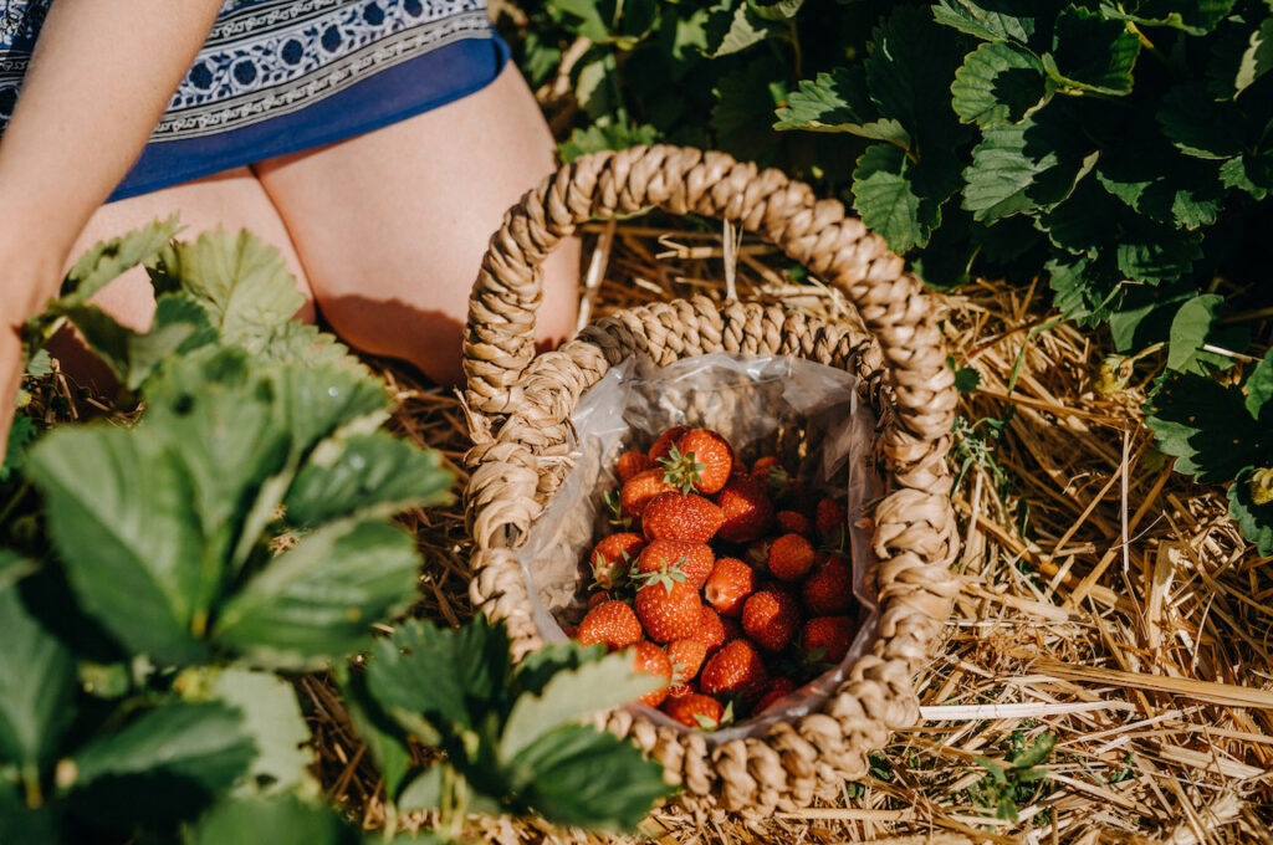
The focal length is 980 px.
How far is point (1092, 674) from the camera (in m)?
0.519
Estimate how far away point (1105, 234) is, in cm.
55.1
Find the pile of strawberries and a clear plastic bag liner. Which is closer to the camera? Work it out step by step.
Pile of strawberries: pixel (720, 578), depth ≈ 52.9 cm
Clear plastic bag liner: pixel (753, 433), depth ≈ 59.4 cm
Compare the depths: 52.9 < 59.4
Closer: pile of strawberries
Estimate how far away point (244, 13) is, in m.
0.623
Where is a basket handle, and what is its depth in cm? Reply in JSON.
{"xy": [707, 199], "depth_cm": 42.1}
